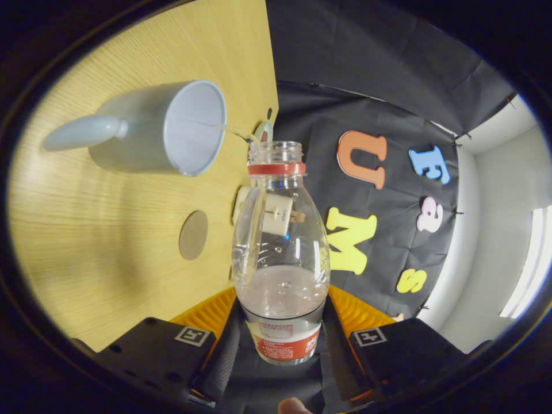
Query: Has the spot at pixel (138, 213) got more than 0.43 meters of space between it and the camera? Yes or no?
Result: no
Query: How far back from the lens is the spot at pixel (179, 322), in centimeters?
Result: approximately 7.9 centimeters
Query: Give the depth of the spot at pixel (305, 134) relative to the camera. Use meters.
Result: approximately 0.900 meters
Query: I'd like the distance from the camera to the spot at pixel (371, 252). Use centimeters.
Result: approximately 89.5 centimeters
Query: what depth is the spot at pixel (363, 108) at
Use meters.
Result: approximately 0.913 meters
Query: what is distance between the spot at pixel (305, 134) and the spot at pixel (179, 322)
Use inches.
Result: approximately 38.9 inches
